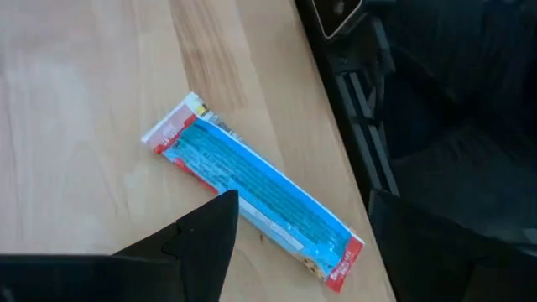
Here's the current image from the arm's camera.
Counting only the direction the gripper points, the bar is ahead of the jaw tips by 39 mm.
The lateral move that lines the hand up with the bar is 21 mm left.
